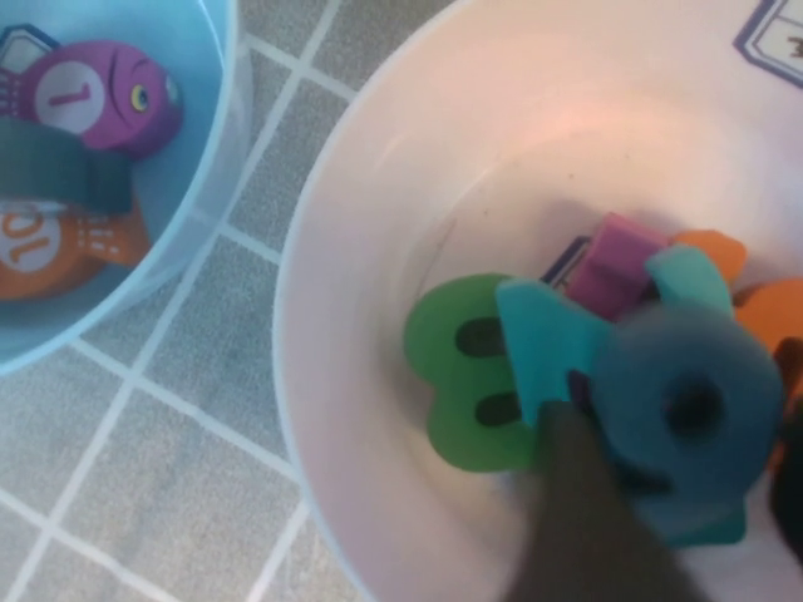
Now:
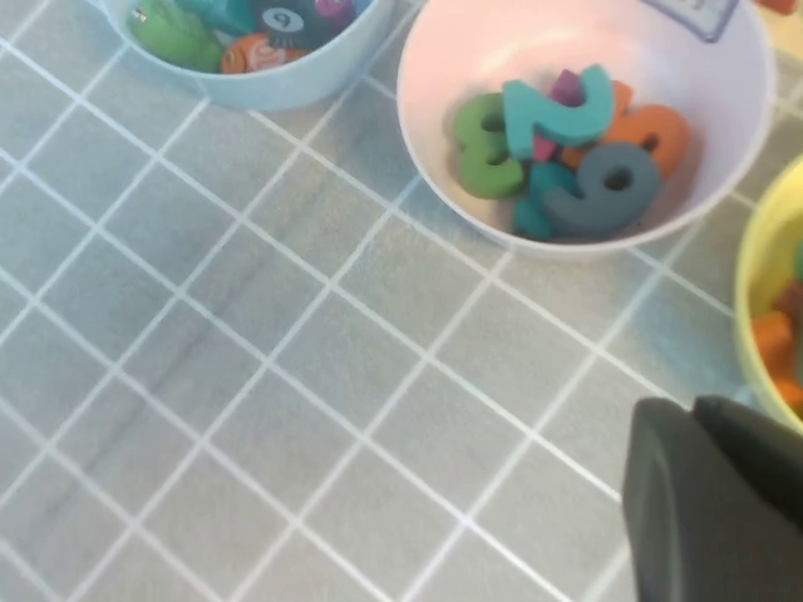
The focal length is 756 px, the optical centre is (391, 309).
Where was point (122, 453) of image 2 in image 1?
out of view
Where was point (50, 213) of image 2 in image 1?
out of view
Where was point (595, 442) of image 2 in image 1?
out of view
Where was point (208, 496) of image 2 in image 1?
out of view
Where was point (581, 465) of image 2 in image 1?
out of view
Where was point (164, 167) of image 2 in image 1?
out of view
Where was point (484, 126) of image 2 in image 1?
[464, 343]
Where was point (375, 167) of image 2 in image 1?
[273, 407]
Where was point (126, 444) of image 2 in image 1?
out of view
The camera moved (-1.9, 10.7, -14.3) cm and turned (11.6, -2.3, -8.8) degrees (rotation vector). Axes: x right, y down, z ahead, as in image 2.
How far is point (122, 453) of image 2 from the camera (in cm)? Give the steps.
Same point in image 1: out of view, so can't triangulate
Estimated depth ≈ 29.0 cm
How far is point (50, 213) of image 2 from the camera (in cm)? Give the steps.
Same point in image 1: out of view, so can't triangulate
Estimated depth ≈ 32.0 cm
